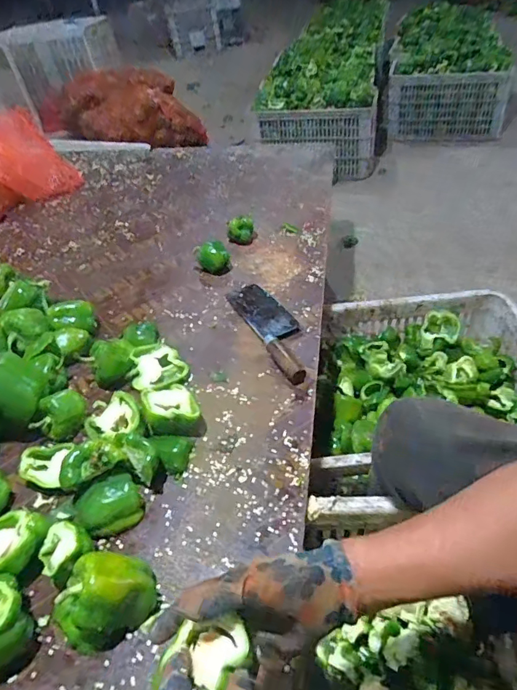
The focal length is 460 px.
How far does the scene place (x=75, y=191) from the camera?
1.117 meters

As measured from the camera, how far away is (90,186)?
113.0 cm

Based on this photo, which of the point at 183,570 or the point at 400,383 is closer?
the point at 183,570

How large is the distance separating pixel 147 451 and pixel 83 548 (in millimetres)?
112

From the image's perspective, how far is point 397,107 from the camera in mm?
2132

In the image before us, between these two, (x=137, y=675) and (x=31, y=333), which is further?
(x=31, y=333)

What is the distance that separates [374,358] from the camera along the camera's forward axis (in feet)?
2.737

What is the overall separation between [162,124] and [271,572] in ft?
6.696

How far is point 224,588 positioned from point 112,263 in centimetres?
69.1

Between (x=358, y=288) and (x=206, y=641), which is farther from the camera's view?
(x=358, y=288)

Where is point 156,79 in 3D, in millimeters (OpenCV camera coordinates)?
(-439, -1145, 1976)

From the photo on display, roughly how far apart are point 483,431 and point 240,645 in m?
0.287

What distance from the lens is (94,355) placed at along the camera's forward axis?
25.79 inches

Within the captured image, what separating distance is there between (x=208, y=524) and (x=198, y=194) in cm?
75.4

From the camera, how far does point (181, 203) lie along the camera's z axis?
39.92 inches

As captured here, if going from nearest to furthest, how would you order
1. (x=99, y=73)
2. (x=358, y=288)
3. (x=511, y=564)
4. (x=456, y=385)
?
(x=511, y=564)
(x=456, y=385)
(x=358, y=288)
(x=99, y=73)

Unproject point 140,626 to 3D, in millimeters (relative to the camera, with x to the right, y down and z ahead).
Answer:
(-109, 260, 440)

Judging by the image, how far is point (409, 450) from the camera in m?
0.454

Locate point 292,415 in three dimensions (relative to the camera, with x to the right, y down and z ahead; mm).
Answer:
(45, 92, 606)

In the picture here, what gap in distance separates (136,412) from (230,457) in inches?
5.08

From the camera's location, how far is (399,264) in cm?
137.3

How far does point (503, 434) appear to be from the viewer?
1.444 ft

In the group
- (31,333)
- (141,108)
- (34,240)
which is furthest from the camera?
(141,108)
